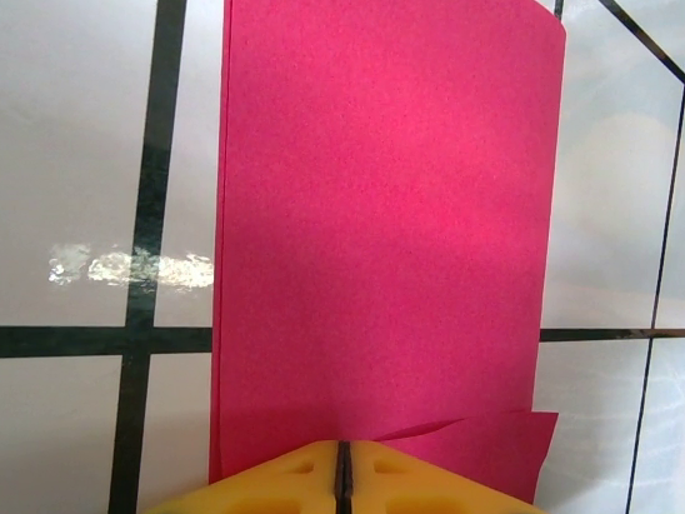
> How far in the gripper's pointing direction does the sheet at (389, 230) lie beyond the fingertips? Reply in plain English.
Only counting the approach direction, the sheet at (389, 230) is forward of the fingertip plane by 0.024 meters.
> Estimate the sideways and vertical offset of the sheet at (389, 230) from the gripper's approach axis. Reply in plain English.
Aligning the claw with the sheet at (389, 230) in the gripper frame takes 0.009 meters to the right and 0.038 meters up.
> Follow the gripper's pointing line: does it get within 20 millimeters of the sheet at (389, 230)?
no
